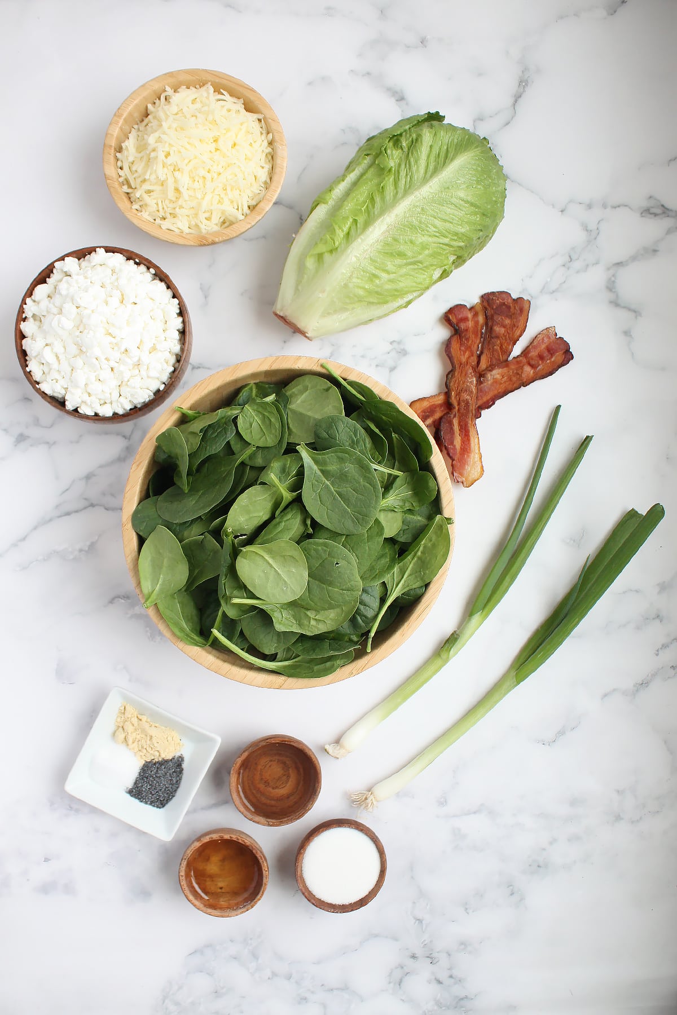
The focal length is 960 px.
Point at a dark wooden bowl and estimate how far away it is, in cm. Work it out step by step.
Pixel: (158, 394)
Edges: (33, 282), (172, 392)
Size in pixels = sqrt((172 - 33)^2 + (392 - 282)^2) = 177 px
Physical size: about 13.5 cm
Depth = focal length * physical size / size in pixels = 960 * 13.5 / 177 = 73.2 cm
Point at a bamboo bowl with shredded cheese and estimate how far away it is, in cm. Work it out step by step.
Pixel: (162, 167)
Edges: (104, 167), (286, 155)
Size in pixels = sqrt((286 - 104)^2 + (167 - 155)^2) = 182 px
Physical size: about 14.0 cm
Depth = focal length * physical size / size in pixels = 960 * 14.0 / 182 = 73.8 cm
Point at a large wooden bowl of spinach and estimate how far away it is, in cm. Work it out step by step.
Pixel: (288, 521)
Edges: (193, 658), (385, 387)
Size in pixels = sqrt((385 - 193)^2 + (658 - 387)^2) = 332 px
Physical size: about 23.5 cm
Depth = focal length * physical size / size in pixels = 960 * 23.5 / 332 = 68.0 cm
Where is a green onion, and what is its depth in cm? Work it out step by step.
Pixel: (483, 597)
Edges: (343, 755), (590, 438)
Size in pixels = sqrt((590 - 343)^2 + (755 - 438)^2) = 402 px
Physical size: about 33.6 cm
Depth = focal length * physical size / size in pixels = 960 * 33.6 / 402 = 80.2 cm
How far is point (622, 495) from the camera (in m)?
0.840
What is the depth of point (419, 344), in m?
0.817
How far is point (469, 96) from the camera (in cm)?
82.1
